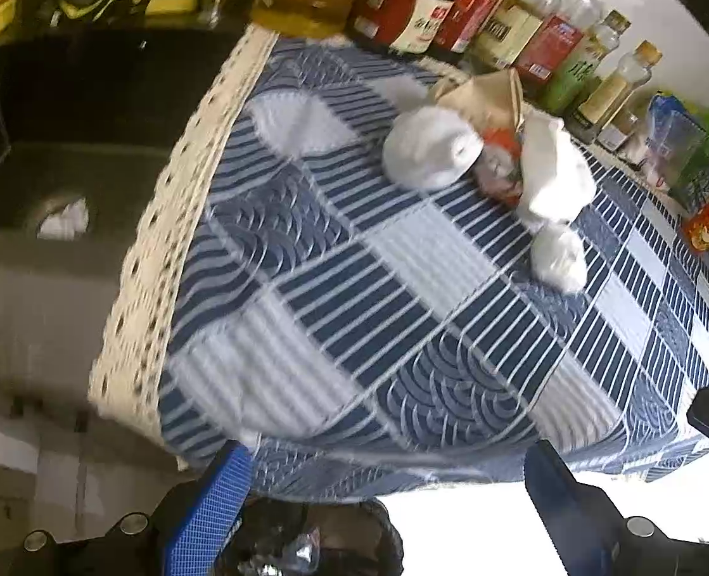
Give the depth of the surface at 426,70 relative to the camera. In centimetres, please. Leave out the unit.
41.9
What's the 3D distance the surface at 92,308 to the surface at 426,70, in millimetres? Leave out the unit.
427
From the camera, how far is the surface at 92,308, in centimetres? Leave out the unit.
17.3
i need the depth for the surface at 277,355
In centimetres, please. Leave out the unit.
18.6
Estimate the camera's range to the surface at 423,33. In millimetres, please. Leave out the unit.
376
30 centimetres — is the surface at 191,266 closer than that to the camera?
Yep.
